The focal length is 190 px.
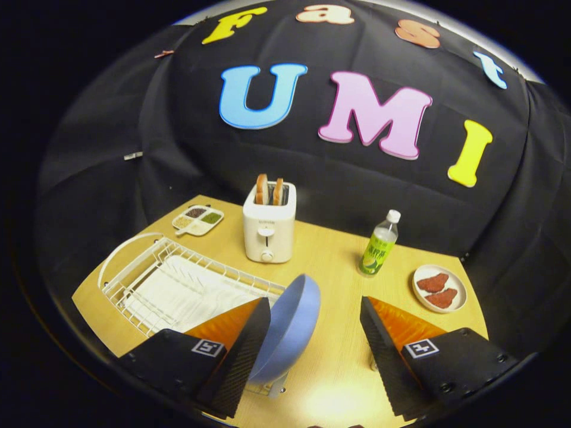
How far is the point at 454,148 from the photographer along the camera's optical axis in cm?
45.3

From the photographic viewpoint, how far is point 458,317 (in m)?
0.283

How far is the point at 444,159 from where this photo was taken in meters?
0.489

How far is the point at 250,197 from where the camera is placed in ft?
1.622

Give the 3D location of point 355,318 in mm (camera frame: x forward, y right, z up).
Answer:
(346, 142, -262)

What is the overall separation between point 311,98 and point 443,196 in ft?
2.049

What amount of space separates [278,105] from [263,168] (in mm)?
265

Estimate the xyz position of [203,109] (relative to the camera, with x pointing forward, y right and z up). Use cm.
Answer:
(61.6, -35.2, 47.4)

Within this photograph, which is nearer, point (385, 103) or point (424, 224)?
point (385, 103)

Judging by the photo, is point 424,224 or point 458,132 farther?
point 424,224

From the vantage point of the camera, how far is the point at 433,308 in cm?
31.8

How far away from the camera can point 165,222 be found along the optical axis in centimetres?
63.0

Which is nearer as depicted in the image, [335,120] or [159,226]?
[335,120]

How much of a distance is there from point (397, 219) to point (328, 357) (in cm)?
36.7

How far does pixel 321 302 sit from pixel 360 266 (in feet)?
0.516

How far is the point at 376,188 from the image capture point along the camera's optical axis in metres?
0.617

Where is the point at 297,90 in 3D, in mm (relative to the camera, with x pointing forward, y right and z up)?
(511, 15, 463)

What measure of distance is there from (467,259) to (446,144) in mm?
699

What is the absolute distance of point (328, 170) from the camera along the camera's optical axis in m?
0.631

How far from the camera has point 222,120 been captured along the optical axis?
0.627 m

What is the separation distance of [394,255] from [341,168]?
37.6cm
